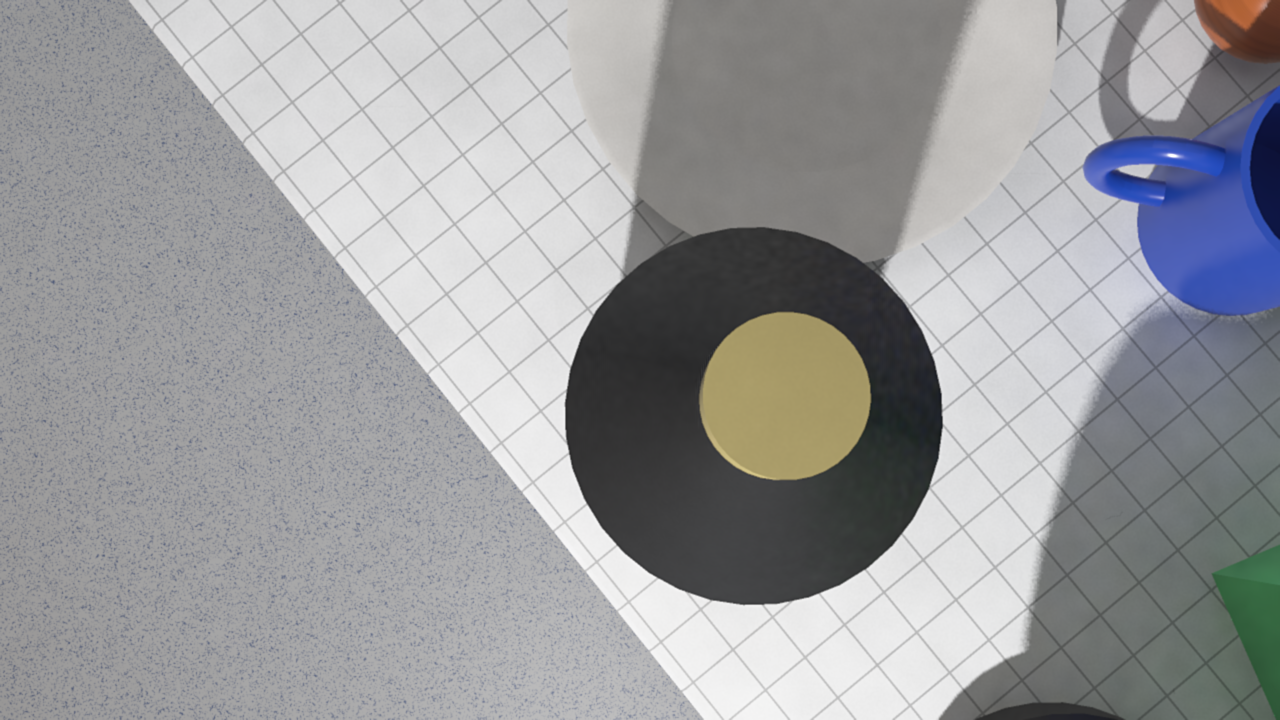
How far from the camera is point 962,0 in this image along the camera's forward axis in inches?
22.72

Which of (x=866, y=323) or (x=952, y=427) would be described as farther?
(x=952, y=427)

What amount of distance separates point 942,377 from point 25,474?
3.879 feet

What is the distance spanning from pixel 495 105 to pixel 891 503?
1.028ft

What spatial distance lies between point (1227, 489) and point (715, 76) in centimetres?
25.7

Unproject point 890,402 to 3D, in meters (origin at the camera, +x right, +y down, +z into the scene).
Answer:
(0.052, 0.009, 0.306)

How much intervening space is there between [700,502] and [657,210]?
10.58 inches

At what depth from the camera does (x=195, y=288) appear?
4.925ft

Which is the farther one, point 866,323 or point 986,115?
point 986,115

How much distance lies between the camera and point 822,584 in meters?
0.333

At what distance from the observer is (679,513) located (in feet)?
1.015

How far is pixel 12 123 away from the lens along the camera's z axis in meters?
1.515

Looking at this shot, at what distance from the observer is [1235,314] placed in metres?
0.569

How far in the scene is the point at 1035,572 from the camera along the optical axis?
22.33 inches

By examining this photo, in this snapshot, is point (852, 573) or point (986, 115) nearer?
point (852, 573)

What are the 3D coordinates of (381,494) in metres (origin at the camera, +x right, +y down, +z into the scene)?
(-0.262, 0.136, 1.484)

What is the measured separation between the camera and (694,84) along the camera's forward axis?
579mm
